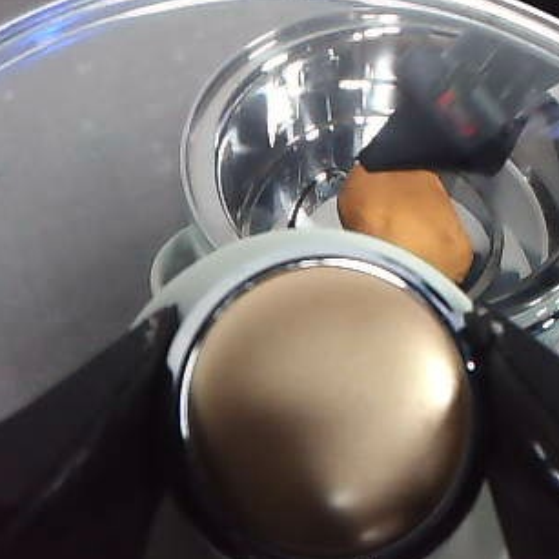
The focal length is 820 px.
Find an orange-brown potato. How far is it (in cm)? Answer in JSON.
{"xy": [405, 208], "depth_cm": 47.1}
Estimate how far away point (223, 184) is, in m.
0.46
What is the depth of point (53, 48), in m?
0.20
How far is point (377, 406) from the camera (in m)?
0.10
